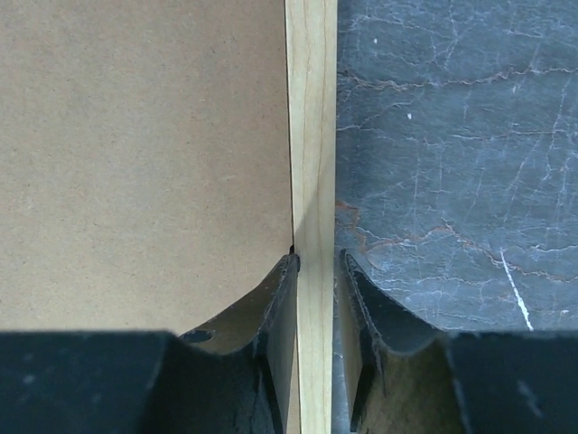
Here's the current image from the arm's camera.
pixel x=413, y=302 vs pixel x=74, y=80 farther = pixel x=413, y=302
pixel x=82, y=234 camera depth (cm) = 16.0
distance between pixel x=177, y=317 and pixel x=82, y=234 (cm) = 5.3
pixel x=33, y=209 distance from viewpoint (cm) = 15.6
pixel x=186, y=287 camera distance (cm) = 17.3
